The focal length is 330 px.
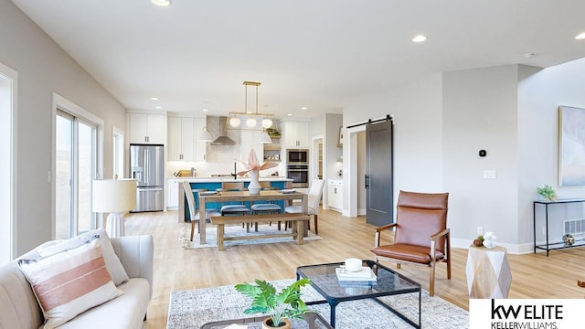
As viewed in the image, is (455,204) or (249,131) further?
(249,131)

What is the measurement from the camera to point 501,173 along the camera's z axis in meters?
4.75

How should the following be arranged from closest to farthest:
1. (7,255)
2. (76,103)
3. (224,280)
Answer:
(7,255) → (224,280) → (76,103)

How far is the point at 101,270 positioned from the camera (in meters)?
1.97

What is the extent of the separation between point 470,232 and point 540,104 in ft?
6.98

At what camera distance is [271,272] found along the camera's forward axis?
3783 mm

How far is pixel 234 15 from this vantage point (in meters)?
3.12

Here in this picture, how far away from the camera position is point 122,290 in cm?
214

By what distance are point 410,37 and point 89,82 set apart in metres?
4.73

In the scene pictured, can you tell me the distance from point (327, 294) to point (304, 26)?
2522 mm

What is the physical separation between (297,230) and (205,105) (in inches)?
168

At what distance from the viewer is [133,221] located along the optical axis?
279 inches

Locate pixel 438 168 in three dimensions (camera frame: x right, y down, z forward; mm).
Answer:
(2247, 63, 5125)

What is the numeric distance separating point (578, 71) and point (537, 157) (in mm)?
1675

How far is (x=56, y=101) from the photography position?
12.5 ft

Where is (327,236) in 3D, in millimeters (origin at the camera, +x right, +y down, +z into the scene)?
(604, 1232, 5711)

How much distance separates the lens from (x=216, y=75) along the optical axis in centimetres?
518

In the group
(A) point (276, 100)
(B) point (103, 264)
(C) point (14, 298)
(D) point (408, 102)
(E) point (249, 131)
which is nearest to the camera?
(C) point (14, 298)

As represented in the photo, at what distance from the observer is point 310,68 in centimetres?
482

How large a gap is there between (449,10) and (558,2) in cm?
88

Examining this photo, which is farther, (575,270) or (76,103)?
(76,103)

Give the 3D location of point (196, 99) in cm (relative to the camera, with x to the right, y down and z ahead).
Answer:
(-206, -141, 718)

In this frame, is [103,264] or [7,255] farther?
[7,255]
